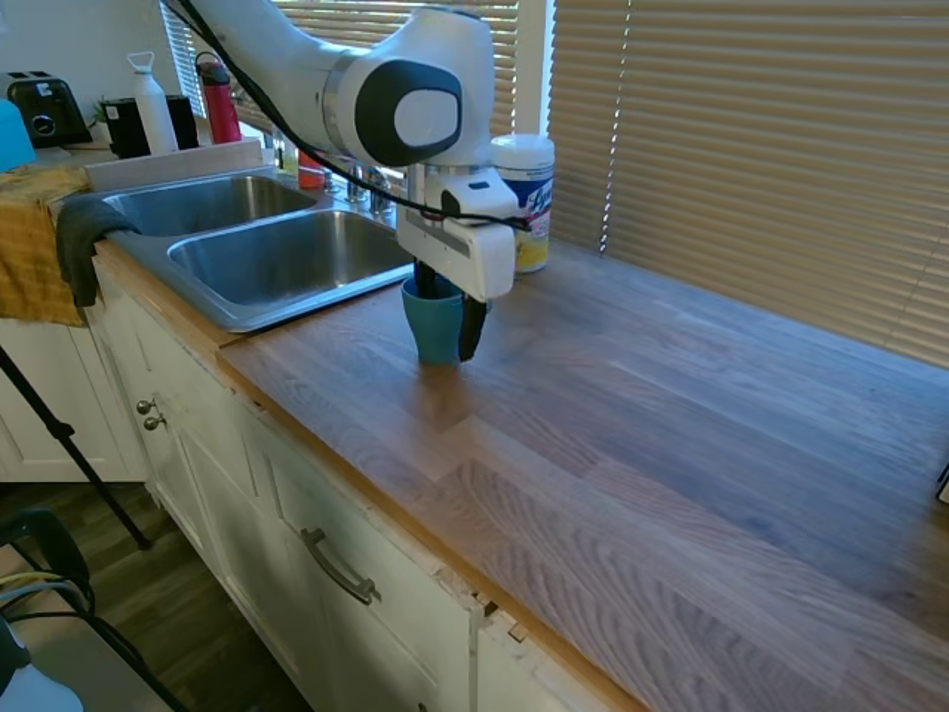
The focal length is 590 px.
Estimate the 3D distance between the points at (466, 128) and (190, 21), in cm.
23.5
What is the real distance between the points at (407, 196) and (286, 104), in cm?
17.2
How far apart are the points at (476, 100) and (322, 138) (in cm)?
14.4
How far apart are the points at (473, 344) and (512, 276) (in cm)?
11.1
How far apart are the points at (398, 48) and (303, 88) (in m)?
0.092
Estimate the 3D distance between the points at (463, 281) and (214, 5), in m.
0.309
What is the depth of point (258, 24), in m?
0.483
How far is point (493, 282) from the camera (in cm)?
57.1
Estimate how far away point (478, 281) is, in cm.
57.6
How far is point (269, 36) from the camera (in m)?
0.495
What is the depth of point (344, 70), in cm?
47.4
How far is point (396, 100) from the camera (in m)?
0.465
